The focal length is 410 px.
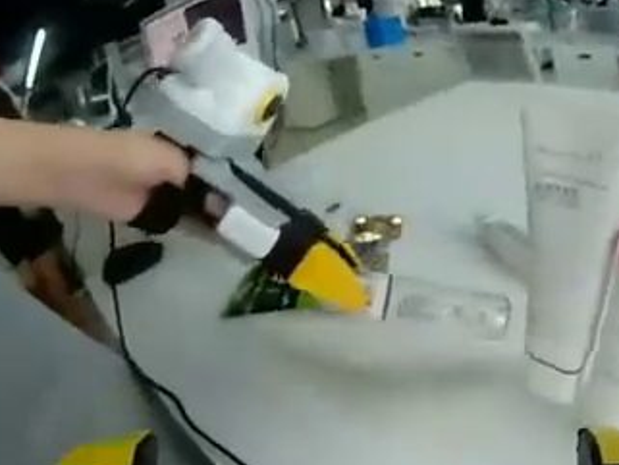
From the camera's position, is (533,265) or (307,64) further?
(307,64)

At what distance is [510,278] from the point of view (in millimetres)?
332

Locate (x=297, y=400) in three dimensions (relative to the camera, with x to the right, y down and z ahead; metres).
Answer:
(-0.011, 0.121, 0.278)

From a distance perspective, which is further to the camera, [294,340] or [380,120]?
[380,120]

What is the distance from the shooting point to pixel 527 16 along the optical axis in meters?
4.035

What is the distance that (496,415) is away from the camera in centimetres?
21.9

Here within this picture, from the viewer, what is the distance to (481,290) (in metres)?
0.329

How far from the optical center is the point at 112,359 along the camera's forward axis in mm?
357

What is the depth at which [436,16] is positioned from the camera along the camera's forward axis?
4523 mm

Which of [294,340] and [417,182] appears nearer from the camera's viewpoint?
[294,340]

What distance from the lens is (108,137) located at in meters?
0.235

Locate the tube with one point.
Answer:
[573, 249]

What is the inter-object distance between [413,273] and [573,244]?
0.217m

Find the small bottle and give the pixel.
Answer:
(446, 307)

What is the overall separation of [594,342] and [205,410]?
0.275 metres

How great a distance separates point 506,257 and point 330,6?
5.300m

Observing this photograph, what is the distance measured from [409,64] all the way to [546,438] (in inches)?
112.78

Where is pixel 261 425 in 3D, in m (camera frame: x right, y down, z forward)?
(-0.037, 0.135, 0.266)

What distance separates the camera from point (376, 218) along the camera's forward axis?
0.489 m
